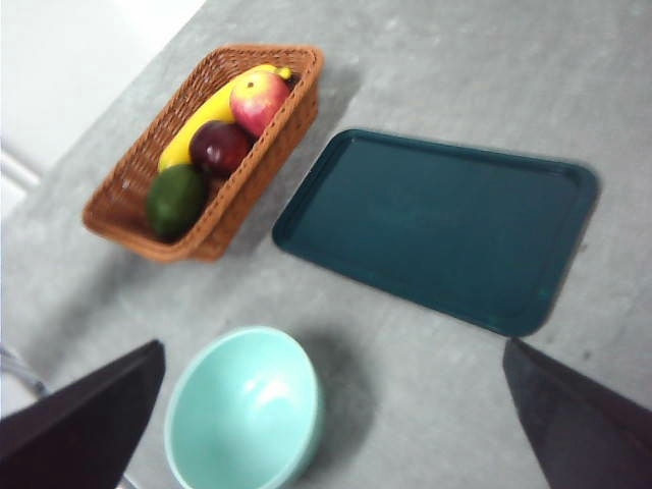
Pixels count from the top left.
For the fingertips to meet the teal bowl at pixel column 245, row 406, what sideways, vertical and forward/back shift is required?
Answer: Left: 0.074 m, down: 0.192 m and forward: 0.202 m
How far is the dark tray at pixel column 439, row 223 from the end effector fingertips?
Answer: ~0.300 m
Which way, and how far, should the hand shift sideways to be centered on the avocado at pixel column 175, row 200?
Answer: Left: 0.168 m
How far the fingers are from the purple fruit at pixel column 219, row 147?
Answer: ~0.409 m
Is the gripper going to be short of the avocado at pixel column 175, row 200 even after moving 0.2 m in the direction it points?
Answer: Yes
vertical distance from gripper axis to the red fruit at pixel column 258, row 97 (tool frame)?
Answer: Up: 0.040 m
What's the along-axis gap between the gripper tips and the red fruit at pixel column 258, row 97?
Answer: ~0.412 m
Is the gripper to the left of the red fruit at pixel column 258, row 97 in the image?
Answer: No
